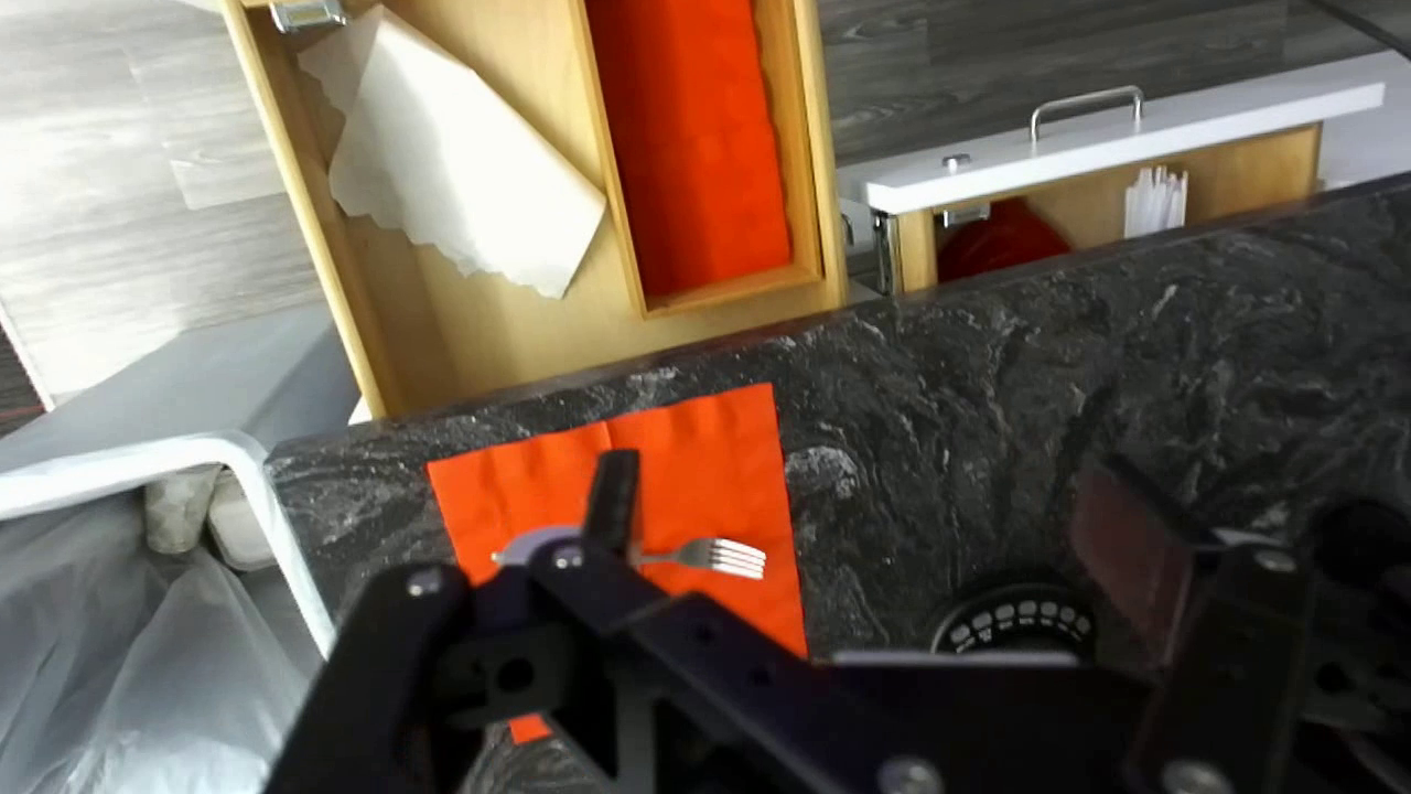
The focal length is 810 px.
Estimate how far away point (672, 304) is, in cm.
64.7
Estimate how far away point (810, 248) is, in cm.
67.1
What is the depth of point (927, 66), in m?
1.41
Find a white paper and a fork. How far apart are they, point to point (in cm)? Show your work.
White paper: at (448, 169), depth ≈ 61.8 cm
Fork: at (722, 555), depth ≈ 61.6 cm
Difference across the image ≈ 36.2 cm
Depth difference = 61.8 - 61.6 = 0.2 cm
Straight-line distance = √(difference across the image² + depth difference²) = √(36.2² + 0.2²) = 36.2 cm
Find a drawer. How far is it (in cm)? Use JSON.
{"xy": [453, 338], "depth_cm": 66.8}
